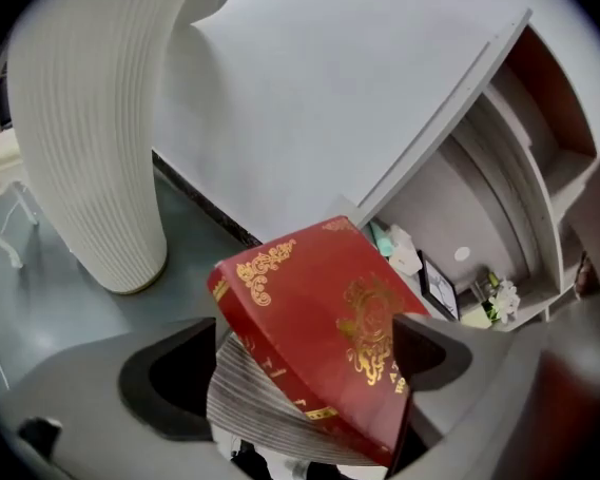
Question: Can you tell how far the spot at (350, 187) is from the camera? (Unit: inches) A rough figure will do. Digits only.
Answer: 15

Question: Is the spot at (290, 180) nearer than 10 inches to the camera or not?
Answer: nope

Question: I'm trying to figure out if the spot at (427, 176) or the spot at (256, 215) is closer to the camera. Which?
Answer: spot at (427, 176)

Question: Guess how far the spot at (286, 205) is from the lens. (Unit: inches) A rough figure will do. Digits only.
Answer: 18

